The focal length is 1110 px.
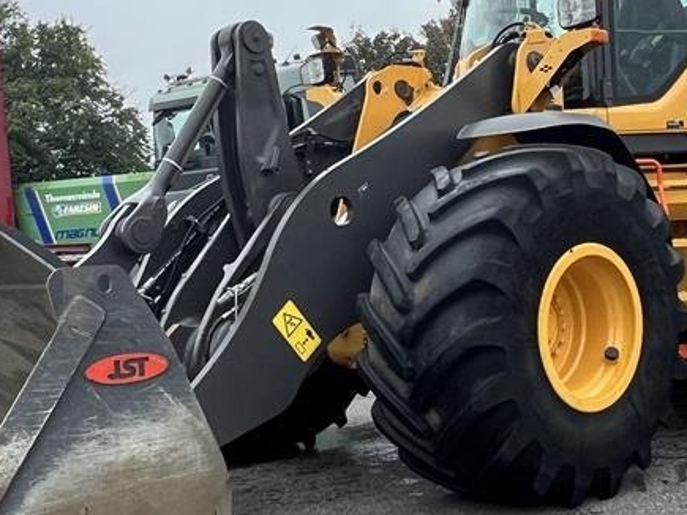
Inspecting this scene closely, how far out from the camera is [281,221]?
12.8 feet

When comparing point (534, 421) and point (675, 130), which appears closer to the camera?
point (534, 421)

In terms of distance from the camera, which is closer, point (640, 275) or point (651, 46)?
point (640, 275)

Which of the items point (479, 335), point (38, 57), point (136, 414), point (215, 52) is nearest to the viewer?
point (136, 414)

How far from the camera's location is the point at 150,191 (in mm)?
4096

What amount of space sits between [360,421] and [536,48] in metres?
2.85

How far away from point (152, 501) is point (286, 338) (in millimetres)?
1137

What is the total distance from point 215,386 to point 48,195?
12754 millimetres

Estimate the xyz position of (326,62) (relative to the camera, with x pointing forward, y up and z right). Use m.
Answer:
(5.95, 1.03, -0.09)

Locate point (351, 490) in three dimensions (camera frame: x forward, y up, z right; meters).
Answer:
(4.61, -0.96, 0.04)

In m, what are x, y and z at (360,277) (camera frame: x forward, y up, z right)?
(4.06, -0.07, 0.07)

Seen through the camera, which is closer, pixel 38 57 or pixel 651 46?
pixel 651 46

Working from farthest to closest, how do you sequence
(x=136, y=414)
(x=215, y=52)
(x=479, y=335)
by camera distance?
(x=215, y=52)
(x=479, y=335)
(x=136, y=414)

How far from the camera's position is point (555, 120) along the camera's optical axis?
4.20m

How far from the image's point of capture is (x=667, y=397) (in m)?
4.18

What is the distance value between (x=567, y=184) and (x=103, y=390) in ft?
6.39

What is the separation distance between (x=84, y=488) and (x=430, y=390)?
1.36m

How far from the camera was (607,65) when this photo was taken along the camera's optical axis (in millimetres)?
4899

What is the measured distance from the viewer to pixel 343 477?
488cm

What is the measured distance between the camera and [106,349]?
2799 mm

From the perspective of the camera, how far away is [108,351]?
2.80m

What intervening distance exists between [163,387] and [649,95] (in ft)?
9.79

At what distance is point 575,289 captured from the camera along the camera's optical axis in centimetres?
420
